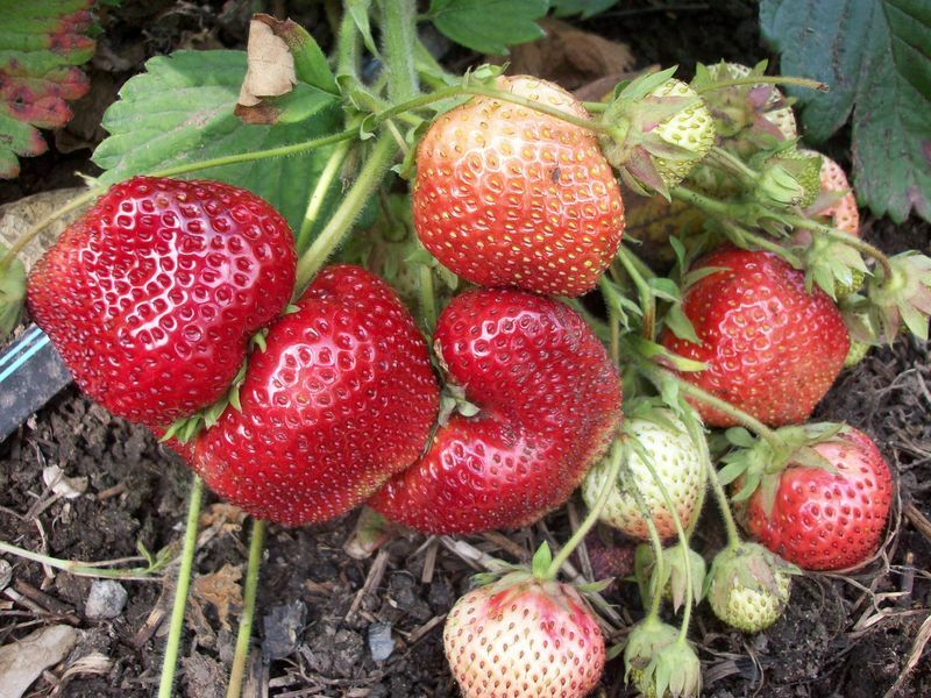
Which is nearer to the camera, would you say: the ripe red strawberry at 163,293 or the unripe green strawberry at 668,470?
ripe red strawberry

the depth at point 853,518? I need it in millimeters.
256

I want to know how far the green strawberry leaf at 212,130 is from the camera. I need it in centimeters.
26.7

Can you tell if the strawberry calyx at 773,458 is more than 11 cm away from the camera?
yep

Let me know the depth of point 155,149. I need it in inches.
10.4

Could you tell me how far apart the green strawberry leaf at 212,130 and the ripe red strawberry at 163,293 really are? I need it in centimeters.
5.6

